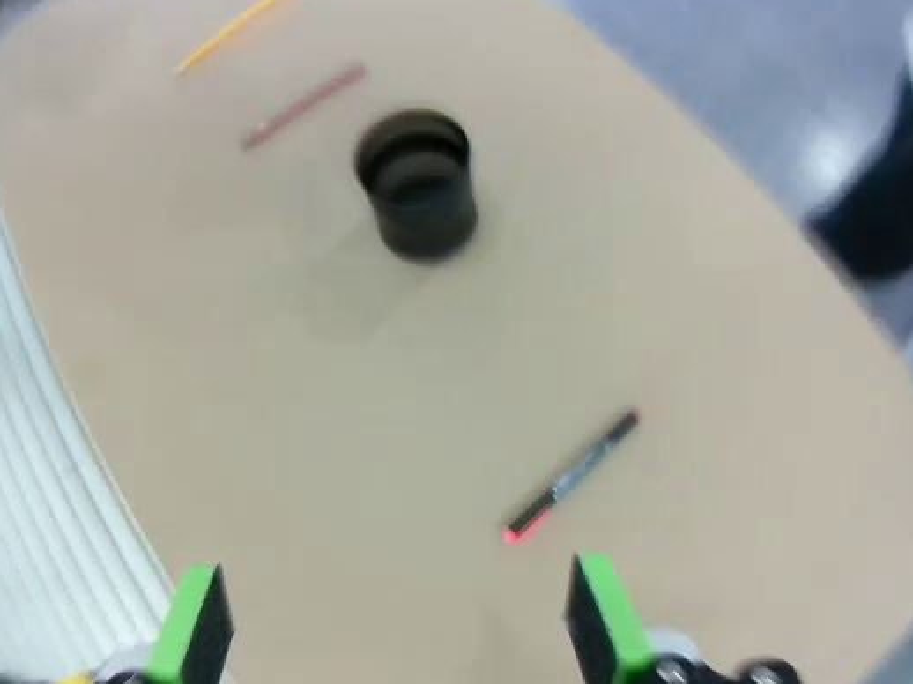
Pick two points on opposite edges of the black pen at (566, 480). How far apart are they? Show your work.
Actual size: about 13.6 cm
Edges: (506, 541), (637, 410)
Apparent size = sqrt((637 - 506)^2 + (541 - 410)^2) = 185 px
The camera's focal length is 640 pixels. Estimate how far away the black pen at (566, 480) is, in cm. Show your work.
Distance from the camera = focal length * actual size / apparent size = 640 * 13.6 / 185 = 47.0 cm
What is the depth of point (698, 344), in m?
0.455
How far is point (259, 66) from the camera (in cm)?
59.2
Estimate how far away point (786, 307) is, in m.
0.447
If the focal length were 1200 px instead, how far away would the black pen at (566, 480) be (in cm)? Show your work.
Distance from the camera = focal length * actual size / apparent size = 1200 * 13.6 / 185 = 88.2 cm
